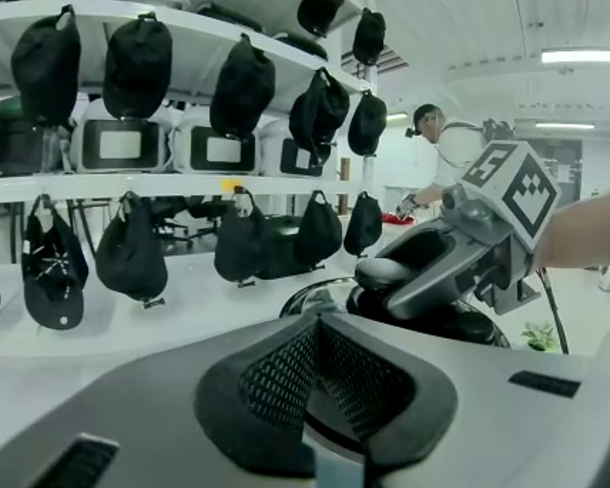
Q: I'd like to know which is nearer the camera: the point at [475, 87] or the point at [411, 63].
A: The point at [411, 63].
Q: I'd like to know which is nearer the camera: the point at [475, 69] or the point at [244, 173].
A: The point at [244, 173].
Q: I'd like to know which is nearer the camera: the point at [184, 166] or the point at [176, 223].
A: The point at [184, 166].
Q: Range to the point at [421, 16]?
A: 4.2 ft.
